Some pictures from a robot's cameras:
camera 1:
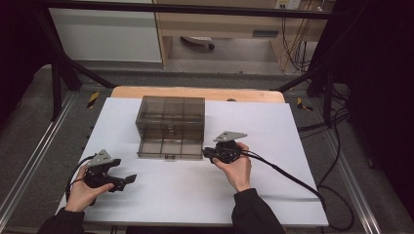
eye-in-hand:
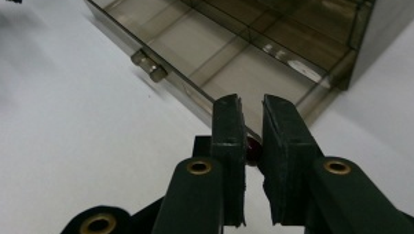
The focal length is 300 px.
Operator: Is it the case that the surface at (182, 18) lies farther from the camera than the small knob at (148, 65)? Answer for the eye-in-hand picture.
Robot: Yes.
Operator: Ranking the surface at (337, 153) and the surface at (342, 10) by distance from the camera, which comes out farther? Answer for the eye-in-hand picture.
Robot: The surface at (337, 153).
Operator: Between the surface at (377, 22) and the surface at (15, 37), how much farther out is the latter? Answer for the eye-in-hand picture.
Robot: About 0.150 metres.
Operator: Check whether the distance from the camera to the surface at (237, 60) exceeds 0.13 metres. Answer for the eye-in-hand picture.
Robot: Yes.
